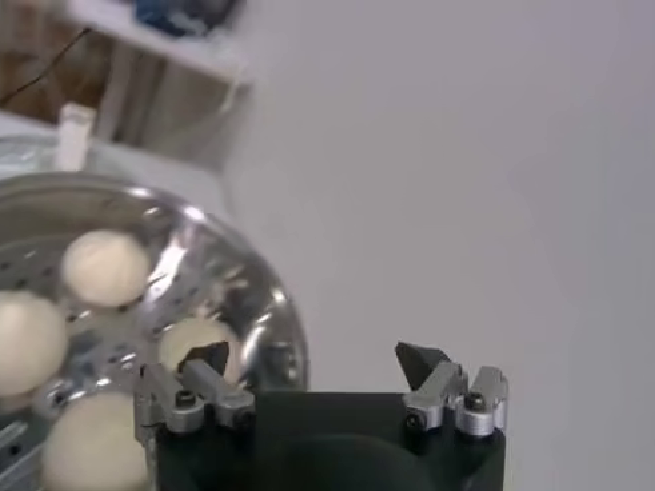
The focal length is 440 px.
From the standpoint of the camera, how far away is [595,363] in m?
0.349

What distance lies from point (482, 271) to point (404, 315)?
111 millimetres

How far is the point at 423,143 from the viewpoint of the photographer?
53.4cm

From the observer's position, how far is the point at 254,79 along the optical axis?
39.03 inches

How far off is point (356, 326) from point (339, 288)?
65 millimetres

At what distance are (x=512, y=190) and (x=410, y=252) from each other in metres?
0.138

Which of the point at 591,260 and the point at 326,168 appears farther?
the point at 326,168

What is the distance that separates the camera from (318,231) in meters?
0.689

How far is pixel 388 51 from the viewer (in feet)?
2.010

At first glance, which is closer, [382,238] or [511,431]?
[511,431]

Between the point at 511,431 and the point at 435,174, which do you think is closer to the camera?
the point at 511,431

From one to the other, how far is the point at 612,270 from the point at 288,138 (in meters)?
0.591

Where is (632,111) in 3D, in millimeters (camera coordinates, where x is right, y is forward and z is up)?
(237, 357, 104)

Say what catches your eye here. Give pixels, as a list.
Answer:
- steamer [264,300]

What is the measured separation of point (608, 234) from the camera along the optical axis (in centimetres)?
35.7

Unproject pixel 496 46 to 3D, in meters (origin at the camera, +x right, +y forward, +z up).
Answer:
(0.176, 0.470, 0.209)

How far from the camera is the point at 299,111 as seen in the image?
2.610 feet

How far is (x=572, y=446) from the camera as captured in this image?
13.88 inches
